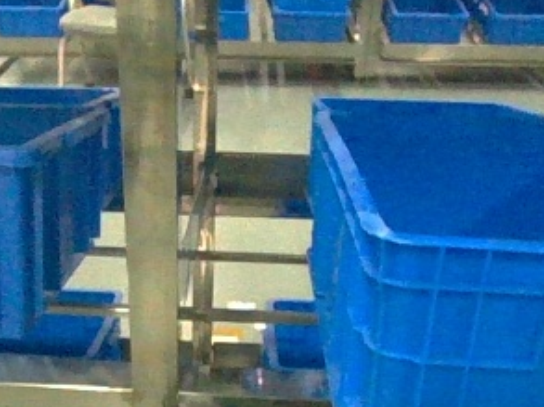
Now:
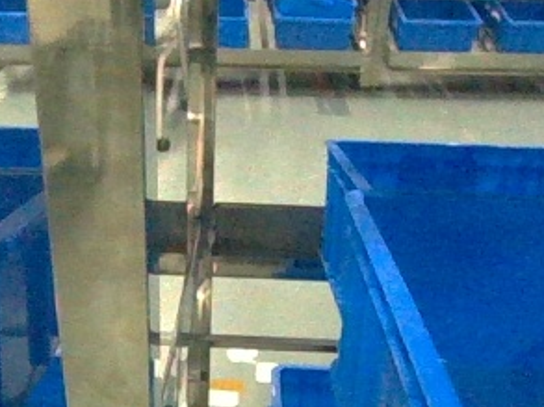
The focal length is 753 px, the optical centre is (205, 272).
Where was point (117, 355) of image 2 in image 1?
[157, 162]
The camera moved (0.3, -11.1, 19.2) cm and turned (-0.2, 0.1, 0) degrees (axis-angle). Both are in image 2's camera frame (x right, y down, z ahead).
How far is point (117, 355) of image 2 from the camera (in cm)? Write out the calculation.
Same point in image 1: (157, 162)
Lens distortion: small
Corrected for the turn = (157, 162) rotated by (0.2, -0.1, 0) degrees = (156, 159)
Shift in y = 159 − 355 = -196 px
Pixels from centre = 159 − 272 = -113 px
Depth = (focal length × move down − pixels from centre × move ahead) ÷ shift = (753 × (-11.1) − (-113) × 19.2) ÷ (-196) = (-8358.3 − (-2169.6)) ÷ (-196) = -6188.7 ÷ (-196) = 31.6 cm
